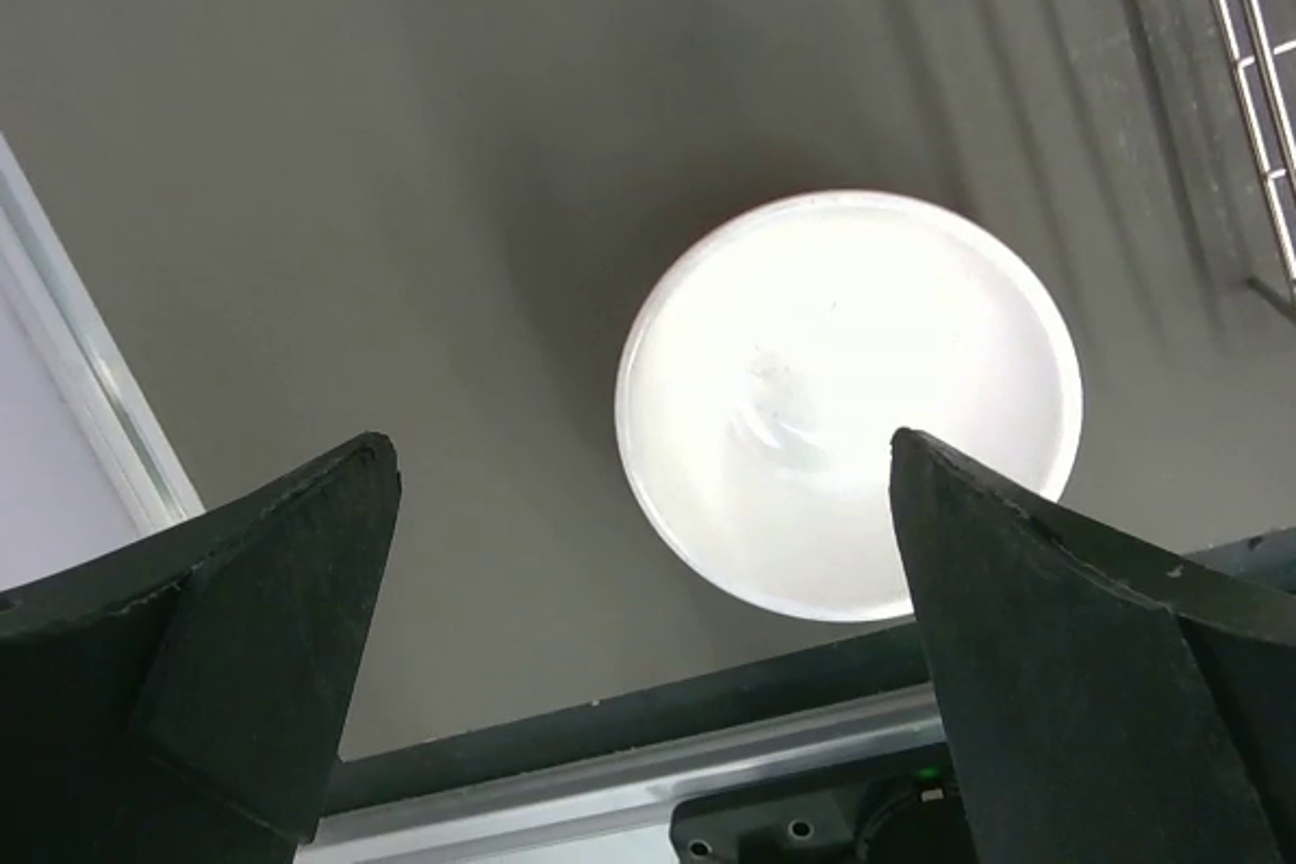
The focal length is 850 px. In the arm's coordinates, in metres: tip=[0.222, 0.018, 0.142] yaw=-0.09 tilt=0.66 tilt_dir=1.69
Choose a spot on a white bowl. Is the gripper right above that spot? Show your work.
White bowl: pixel (849, 398)
Spot straight below the gripper: (702, 326)
Error right in the picture ≈ 0.045 m
Error up in the picture ≈ -0.024 m
Picture right, in the arm's axes = (cos(yaw), sin(yaw)) = (cos(-0.09), sin(-0.09)) = (0.996, -0.090)
Picture up, in the arm's axes = (-sin(yaw), cos(yaw)) = (0.090, 0.996)
Move = error right × picture right + error up × picture up = 0.045 × (0.996, -0.090) + (-0.024) × (0.090, 0.996) = (0.043, -0.028) m
Target = tip + move = (0.222, 0.018) + (0.043, -0.028) = (0.265, -0.010) m
Length of the move = √(0.043² + (-0.028)²) = 0.051 m
Lined up (within 0.02 m)? 0.051 ≥ 0.02, so no
